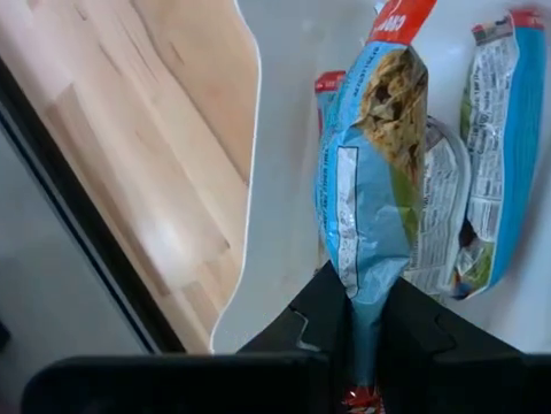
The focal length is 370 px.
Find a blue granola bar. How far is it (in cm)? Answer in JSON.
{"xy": [370, 173], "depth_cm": 7.5}
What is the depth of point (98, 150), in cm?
28.8
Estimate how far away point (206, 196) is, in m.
0.264
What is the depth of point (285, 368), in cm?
3.5
